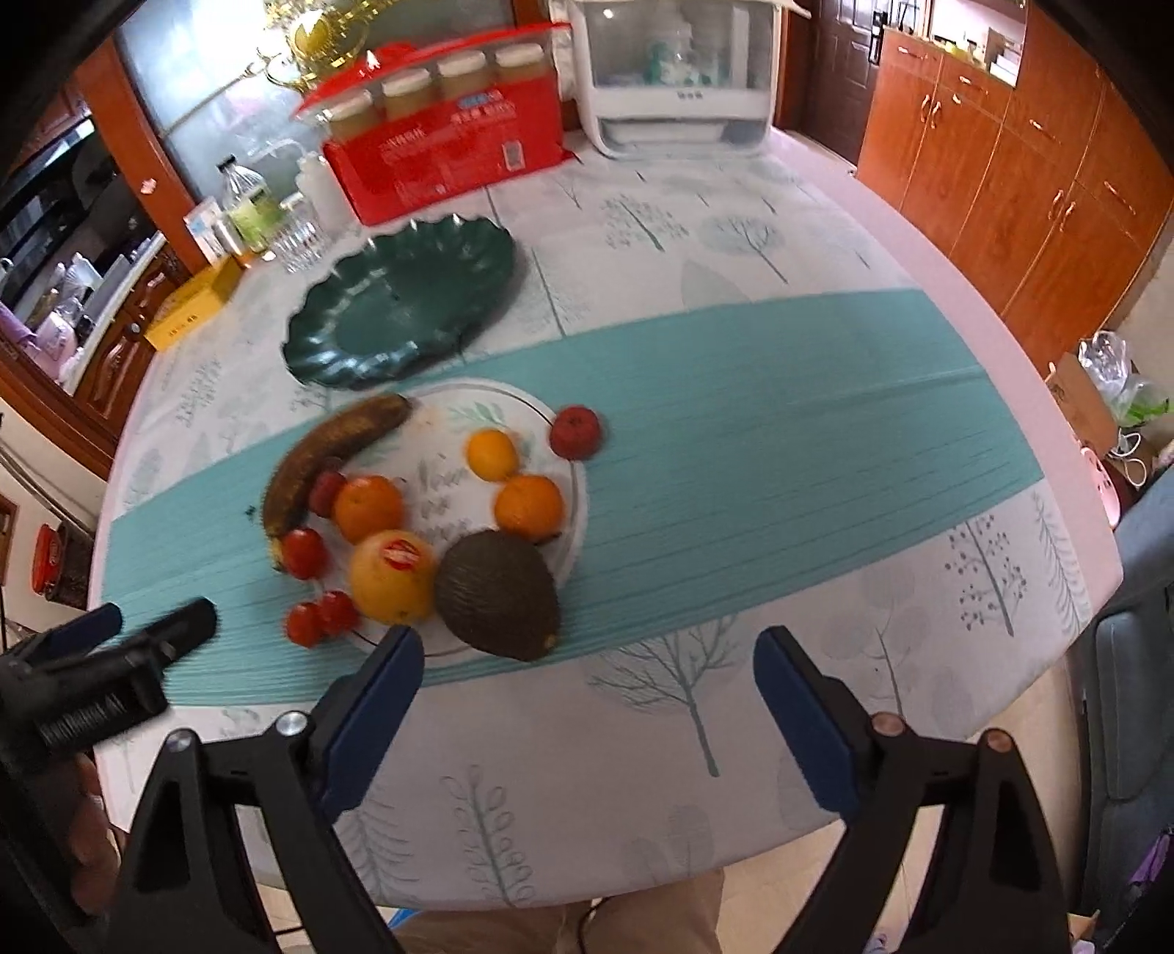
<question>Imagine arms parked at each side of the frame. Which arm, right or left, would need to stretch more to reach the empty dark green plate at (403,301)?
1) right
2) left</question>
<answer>1) right</answer>
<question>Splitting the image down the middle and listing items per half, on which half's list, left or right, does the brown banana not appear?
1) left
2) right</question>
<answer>2) right</answer>
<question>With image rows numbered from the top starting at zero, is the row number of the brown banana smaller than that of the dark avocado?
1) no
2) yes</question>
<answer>2) yes</answer>
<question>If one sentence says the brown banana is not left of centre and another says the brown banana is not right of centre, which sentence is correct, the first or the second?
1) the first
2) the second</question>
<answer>2) the second</answer>
